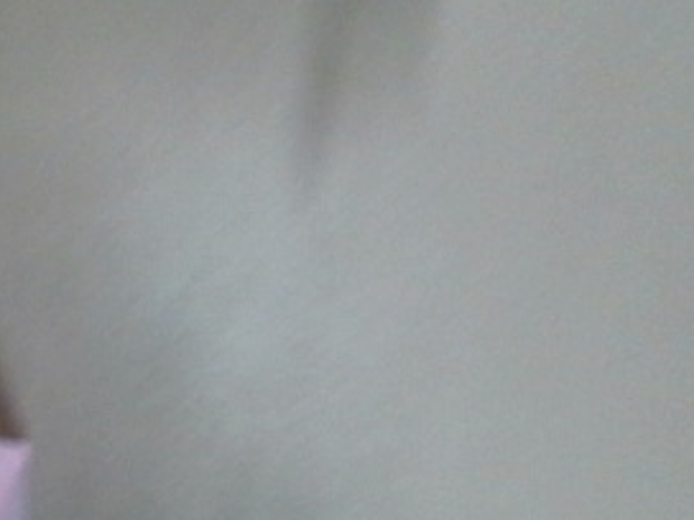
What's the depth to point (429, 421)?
About 0.289 meters.
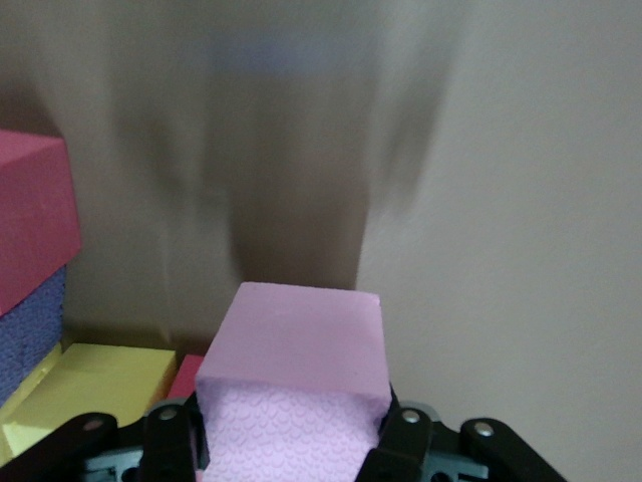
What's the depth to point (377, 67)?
About 0.168 meters.
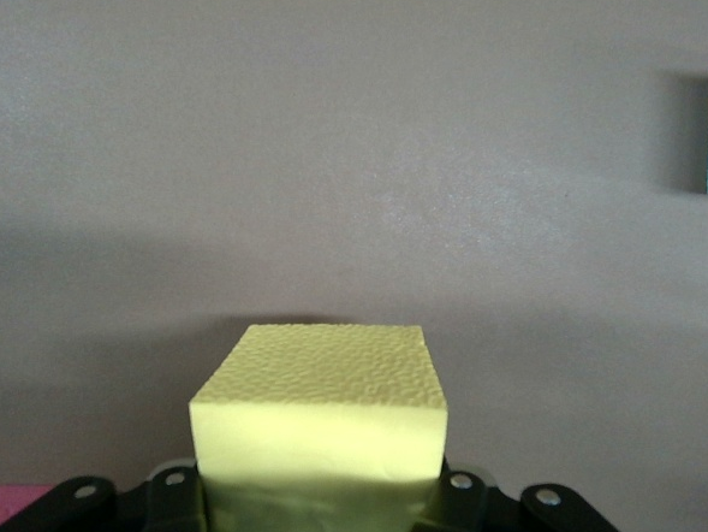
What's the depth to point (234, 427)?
About 0.109 meters.
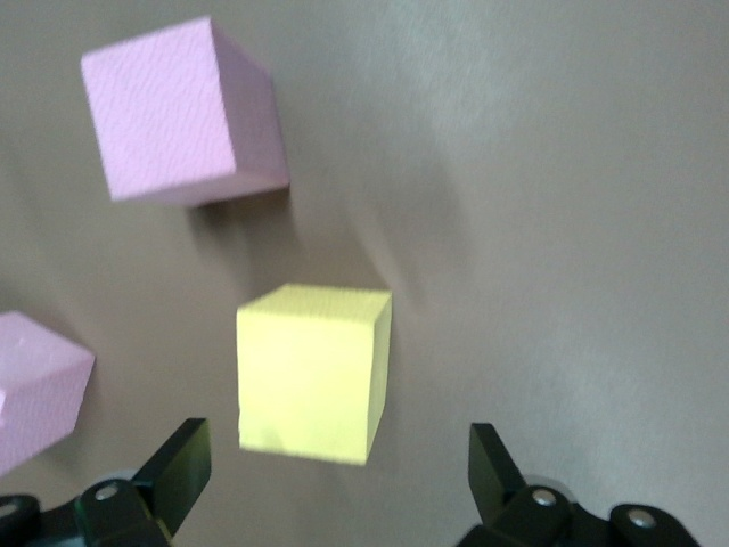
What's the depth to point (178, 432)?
About 0.136 meters.
